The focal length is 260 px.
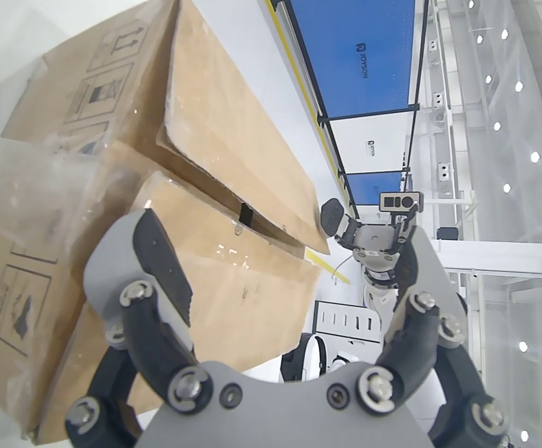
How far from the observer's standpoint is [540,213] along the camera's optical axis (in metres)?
4.473

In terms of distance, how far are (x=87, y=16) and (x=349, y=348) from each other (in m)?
3.278

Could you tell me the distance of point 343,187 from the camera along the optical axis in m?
4.602

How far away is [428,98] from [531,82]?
199.7 centimetres

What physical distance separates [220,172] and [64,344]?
113 millimetres

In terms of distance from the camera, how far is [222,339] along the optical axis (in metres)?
0.195

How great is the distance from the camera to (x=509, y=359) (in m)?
4.794

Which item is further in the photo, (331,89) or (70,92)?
(331,89)

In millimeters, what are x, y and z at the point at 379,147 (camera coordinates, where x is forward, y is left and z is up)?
(3407, -1501, 1048)

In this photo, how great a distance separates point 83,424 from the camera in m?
0.066

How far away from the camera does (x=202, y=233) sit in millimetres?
159

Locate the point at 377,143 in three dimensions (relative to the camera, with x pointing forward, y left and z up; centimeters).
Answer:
(333.5, -143.3, 108.4)

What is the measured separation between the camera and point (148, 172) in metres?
0.138

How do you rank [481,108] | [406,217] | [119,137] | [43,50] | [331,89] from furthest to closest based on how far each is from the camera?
[481,108] > [331,89] > [406,217] > [43,50] > [119,137]

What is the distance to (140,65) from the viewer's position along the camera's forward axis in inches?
5.29

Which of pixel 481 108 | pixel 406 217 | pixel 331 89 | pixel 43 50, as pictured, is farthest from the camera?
pixel 481 108

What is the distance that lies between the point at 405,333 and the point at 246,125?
0.613 ft

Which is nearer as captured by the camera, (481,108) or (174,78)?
(174,78)

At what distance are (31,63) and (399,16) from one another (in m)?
2.487

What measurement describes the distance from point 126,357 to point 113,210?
70 millimetres

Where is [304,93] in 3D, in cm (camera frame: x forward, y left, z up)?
(259.8, -35.3, 136.4)

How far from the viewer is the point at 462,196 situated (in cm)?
572.9

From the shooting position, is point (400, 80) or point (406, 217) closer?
point (406, 217)
